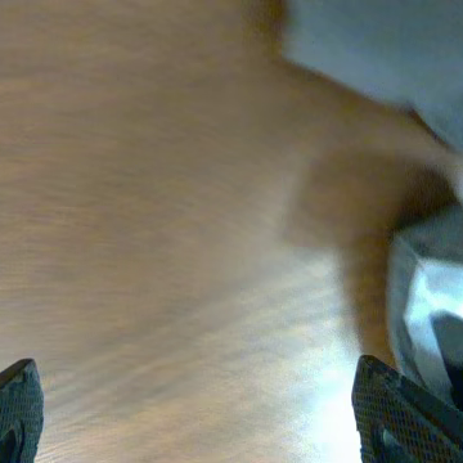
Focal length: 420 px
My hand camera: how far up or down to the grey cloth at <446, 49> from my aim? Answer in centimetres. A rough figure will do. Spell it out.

Up six centimetres.

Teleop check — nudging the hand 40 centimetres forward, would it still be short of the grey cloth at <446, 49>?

No.

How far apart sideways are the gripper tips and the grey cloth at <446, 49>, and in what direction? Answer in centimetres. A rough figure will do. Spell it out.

Right fourteen centimetres.

